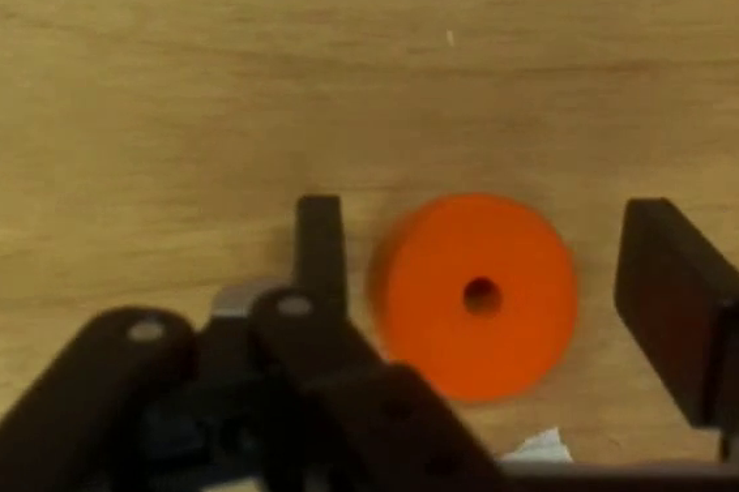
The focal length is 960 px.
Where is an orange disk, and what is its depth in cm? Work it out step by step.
Position in the image: (481, 334)
Edge pixels: (388, 232), (563, 355)
Size in the image = √((563 - 388)² + (355 - 232)²) = 214 px
Physical size ≈ 3.8 cm
Depth = focal length · physical size / size in the image = 960 · 3.8 / 214 = 17.0 cm
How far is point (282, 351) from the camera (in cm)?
11.4
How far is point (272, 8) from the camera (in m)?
0.174
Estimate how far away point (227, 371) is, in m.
0.119
